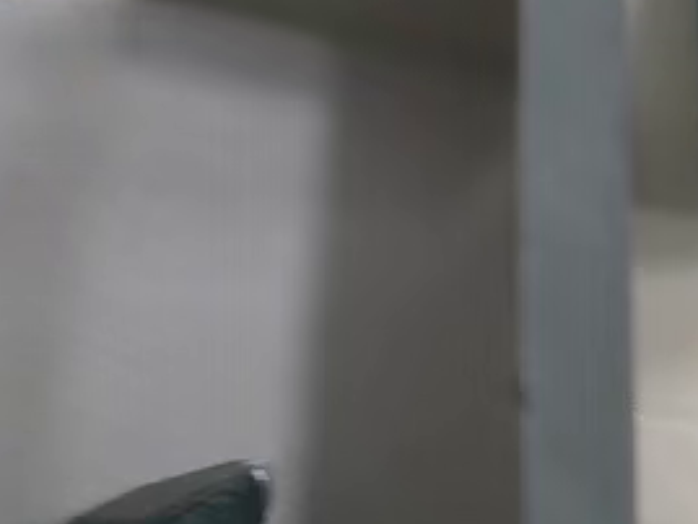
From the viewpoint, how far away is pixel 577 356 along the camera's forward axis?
3.55 inches

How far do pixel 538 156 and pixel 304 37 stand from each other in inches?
1.84

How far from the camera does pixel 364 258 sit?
12.2cm

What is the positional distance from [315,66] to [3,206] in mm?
40

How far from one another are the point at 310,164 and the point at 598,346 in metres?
0.05

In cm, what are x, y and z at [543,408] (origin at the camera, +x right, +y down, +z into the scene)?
(1.7, 1.2, 8.5)

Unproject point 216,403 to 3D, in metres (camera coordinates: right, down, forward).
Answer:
(-0.014, 0.015, 0.112)

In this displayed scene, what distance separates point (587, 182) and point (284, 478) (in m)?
0.04

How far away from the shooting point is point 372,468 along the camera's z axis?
110mm

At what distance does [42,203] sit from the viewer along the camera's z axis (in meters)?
0.12

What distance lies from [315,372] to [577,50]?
0.145 feet

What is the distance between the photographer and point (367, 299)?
120mm

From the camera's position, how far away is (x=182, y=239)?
0.394ft

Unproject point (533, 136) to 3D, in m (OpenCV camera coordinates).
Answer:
(0.018, -0.012, 0.098)

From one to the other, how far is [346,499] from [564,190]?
40 millimetres

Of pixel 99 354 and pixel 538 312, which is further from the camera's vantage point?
pixel 99 354

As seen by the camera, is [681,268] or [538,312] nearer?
[538,312]

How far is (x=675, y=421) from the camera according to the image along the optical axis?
12.1cm

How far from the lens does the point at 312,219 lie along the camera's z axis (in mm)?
123

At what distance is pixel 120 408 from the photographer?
0.11m
